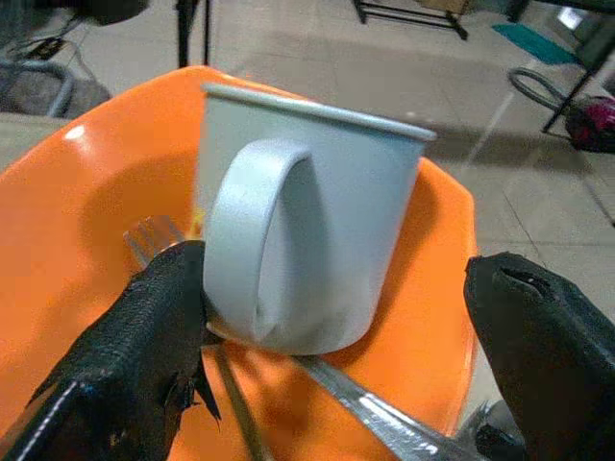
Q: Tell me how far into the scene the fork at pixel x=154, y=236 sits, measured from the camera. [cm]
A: 18.7
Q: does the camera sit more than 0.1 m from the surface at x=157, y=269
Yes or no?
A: No
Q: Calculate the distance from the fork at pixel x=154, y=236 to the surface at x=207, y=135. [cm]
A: 7.7
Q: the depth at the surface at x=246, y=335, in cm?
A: 9.3
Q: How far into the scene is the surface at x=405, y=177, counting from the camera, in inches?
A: 4.9
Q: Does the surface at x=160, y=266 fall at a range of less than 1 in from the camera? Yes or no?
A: No
